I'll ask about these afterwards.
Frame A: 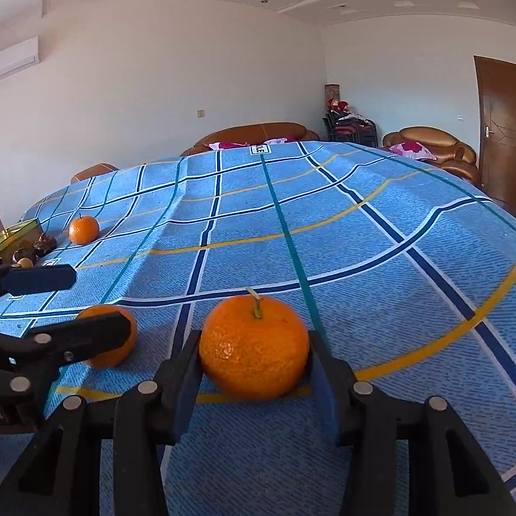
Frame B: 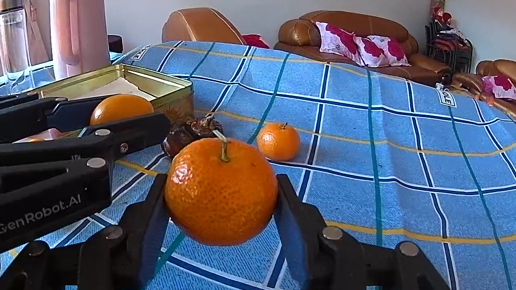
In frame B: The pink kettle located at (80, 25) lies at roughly 46.4 centimeters from the camera.
